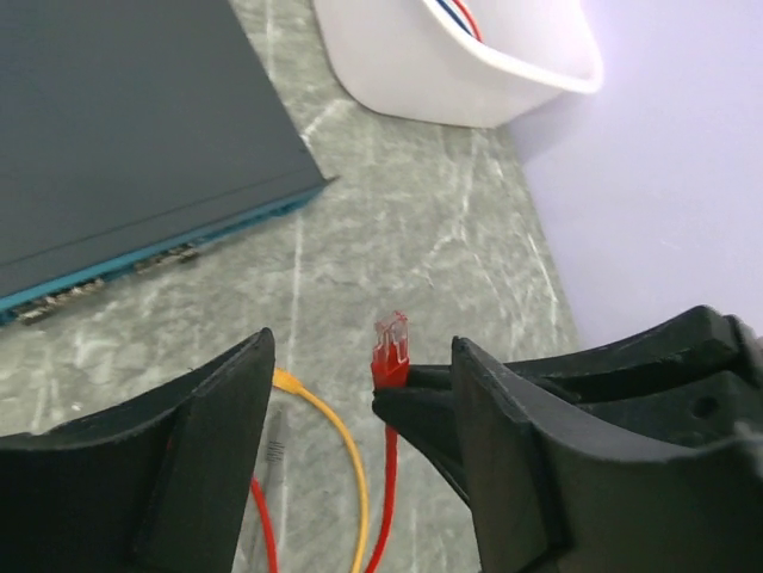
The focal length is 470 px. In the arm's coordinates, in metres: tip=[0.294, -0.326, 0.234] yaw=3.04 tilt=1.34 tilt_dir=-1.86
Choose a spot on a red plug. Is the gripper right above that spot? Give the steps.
Red plug: at (390, 363)
Spot straight below the gripper: (163, 412)
Error right in the picture ≈ 0.025 m
Error up in the picture ≈ 0.002 m
Picture right, in the arm's axes = (cos(yaw), sin(yaw)) = (cos(3.04), sin(3.04)) = (-0.995, 0.101)
Picture up, in the arm's axes = (-sin(yaw), cos(yaw)) = (-0.101, -0.995)
Move = error right * picture right + error up * picture up = 0.025 * (-0.995, 0.101) + 0.002 * (-0.101, -0.995) = (-0.025, 0.001) m
New position = tip + move = (0.294, -0.326) + (-0.025, 0.001) = (0.269, -0.325) m
Length of the move = sqrt((-0.025)^2 + 0.001^2) = 0.025 m
Lined up (within 0.02 m)? 0.025 >= 0.02, so no
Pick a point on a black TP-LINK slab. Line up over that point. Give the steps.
Black TP-LINK slab: at (149, 137)
Spot straight below the gripper: (163, 412)
Error right in the picture ≈ -0.053 m
Error up in the picture ≈ 0.165 m
Picture right, in the arm's axes = (cos(yaw), sin(yaw)) = (cos(3.04), sin(3.04)) = (-0.995, 0.101)
Picture up, in the arm's axes = (-sin(yaw), cos(yaw)) = (-0.101, -0.995)
Move = error right * picture right + error up * picture up = -0.053 * (-0.995, 0.101) + 0.165 * (-0.101, -0.995) = (0.036, -0.170) m
New position = tip + move = (0.294, -0.326) + (0.036, -0.170) = (0.330, -0.496) m
Length of the move = sqrt(0.036^2 + (-0.170)^2) = 0.174 m
Lined up to begin with (within 0.02 m)? 0.174 >= 0.02, so no
